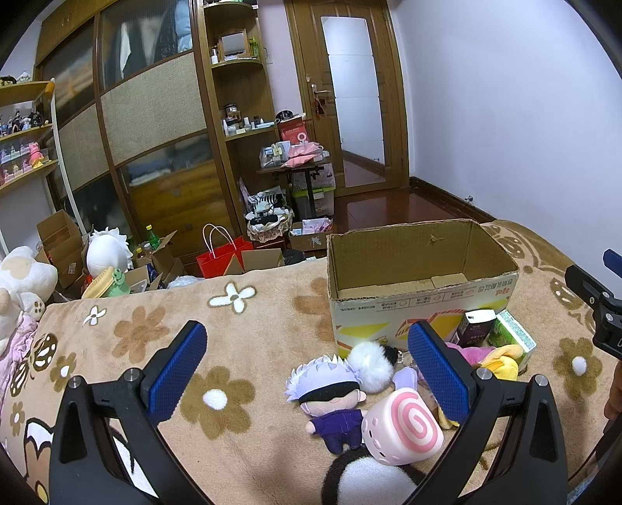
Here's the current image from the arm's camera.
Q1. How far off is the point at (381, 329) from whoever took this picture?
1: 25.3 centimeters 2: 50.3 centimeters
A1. 1

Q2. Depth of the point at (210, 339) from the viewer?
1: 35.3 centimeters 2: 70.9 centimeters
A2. 1

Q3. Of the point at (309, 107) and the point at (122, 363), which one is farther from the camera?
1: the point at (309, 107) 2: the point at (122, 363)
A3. 1

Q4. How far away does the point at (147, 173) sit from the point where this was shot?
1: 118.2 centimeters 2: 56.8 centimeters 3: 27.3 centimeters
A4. 1

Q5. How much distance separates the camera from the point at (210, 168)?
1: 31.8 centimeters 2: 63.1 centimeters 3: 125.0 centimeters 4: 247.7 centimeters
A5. 3

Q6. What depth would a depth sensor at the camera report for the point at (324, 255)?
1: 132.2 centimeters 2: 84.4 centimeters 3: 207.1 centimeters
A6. 1

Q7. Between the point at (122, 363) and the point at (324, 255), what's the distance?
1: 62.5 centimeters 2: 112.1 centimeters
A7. 2

